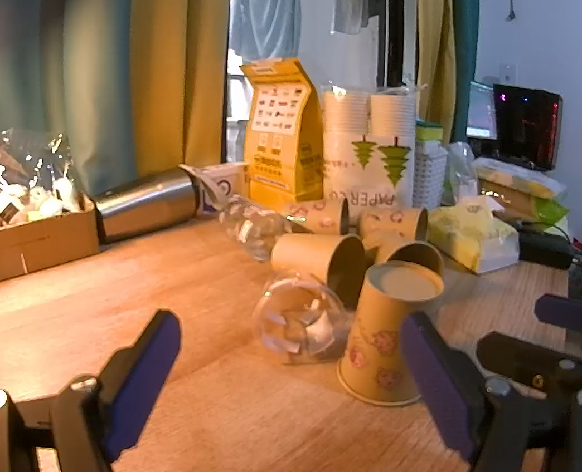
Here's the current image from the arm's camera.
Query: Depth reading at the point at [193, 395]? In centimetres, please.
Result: 21.3 cm or so.
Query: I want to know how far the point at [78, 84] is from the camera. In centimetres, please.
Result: Roughly 37.4 cm.
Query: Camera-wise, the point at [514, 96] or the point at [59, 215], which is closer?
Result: Pretty sure it's the point at [59, 215].
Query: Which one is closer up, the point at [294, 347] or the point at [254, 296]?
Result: The point at [294, 347] is closest.
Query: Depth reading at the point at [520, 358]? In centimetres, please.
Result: Around 11.4 cm.
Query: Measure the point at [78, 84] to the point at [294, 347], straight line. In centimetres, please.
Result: ~43.6 cm
